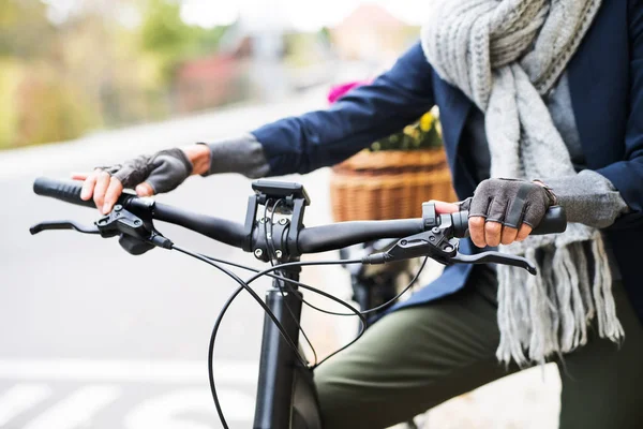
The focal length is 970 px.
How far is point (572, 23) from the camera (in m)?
1.304
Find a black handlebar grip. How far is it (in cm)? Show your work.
Position in the image: (542, 228)
Edges: (443, 215), (566, 221)
Apparent span = sqrt((566 - 443)**2 + (221 - 215)**2) = 123 px
Actual span ~ 13.3 cm
Depth = focal length * actual span / apparent span = 970 * 13.3 / 123 = 104.9 cm
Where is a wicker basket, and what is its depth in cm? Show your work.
Position in the image: (389, 183)
Edges: (330, 195), (449, 173)
Apparent span = sqrt((449 - 330)**2 + (195 - 173)**2) = 121 px
Actual span ~ 23.7 cm
Depth = focal length * actual span / apparent span = 970 * 23.7 / 121 = 190.0 cm
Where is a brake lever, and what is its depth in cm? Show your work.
Position in the image: (117, 226)
Edges: (31, 226), (170, 240)
Apparent span = sqrt((170 - 31)**2 + (240 - 226)**2) = 140 px
Actual span ~ 16.2 cm
Depth = focal length * actual span / apparent span = 970 * 16.2 / 140 = 112.2 cm
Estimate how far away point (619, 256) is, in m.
1.349
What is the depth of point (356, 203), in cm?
189.8
